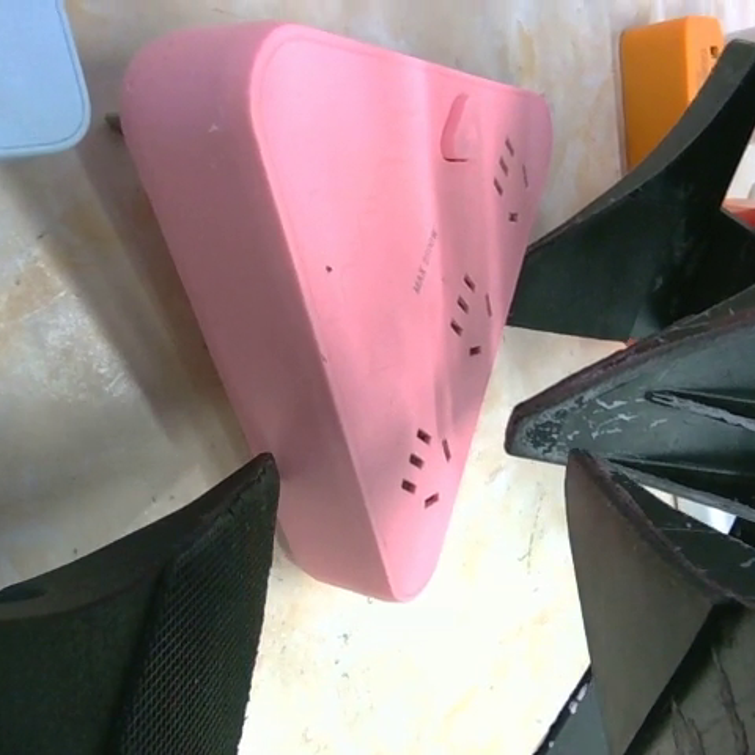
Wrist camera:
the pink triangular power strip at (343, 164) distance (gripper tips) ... 0.065 m.
